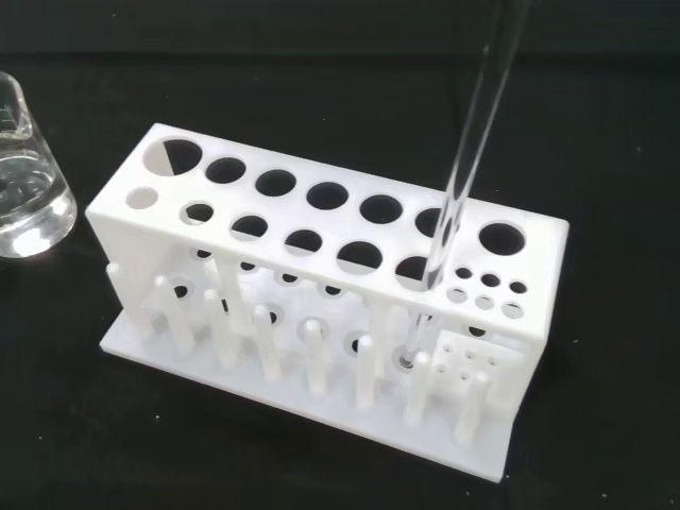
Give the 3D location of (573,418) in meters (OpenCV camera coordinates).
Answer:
(0.121, 0.085, 0.344)

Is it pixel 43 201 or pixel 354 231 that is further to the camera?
pixel 43 201

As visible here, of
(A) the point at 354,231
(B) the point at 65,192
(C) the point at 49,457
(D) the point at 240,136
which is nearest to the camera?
(A) the point at 354,231

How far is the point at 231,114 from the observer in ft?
1.65

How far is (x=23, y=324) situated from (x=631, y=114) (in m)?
0.44

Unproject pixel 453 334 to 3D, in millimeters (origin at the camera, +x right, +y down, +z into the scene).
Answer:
(61, 43, 360)

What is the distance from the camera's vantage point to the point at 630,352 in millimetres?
368

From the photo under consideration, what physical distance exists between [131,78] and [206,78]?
61mm

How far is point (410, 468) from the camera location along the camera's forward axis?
0.33 metres

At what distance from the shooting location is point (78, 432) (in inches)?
13.58

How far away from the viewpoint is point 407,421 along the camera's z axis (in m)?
0.34

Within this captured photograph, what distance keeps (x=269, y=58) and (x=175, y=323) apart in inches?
11.15

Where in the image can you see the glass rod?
[469,175]

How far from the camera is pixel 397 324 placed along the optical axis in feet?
1.17

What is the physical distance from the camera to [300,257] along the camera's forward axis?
30.1cm

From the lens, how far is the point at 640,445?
335mm

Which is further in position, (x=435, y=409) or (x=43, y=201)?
(x=43, y=201)

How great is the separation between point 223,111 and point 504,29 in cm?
35.8
